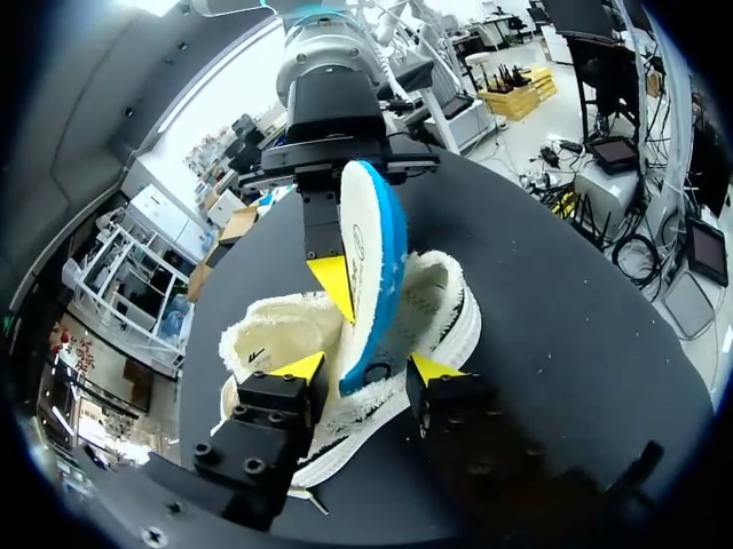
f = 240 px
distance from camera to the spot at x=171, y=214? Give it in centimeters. I'd say 304.1 cm.
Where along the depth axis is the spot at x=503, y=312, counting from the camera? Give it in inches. Close to 5.9 in.
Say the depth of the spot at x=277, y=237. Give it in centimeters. That's 43.9 cm.
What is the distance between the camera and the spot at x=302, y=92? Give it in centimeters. Roughly 12.8 cm.
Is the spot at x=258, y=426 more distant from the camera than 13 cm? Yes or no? no
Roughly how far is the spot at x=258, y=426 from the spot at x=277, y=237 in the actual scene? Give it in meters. Straight line: 0.416 m.
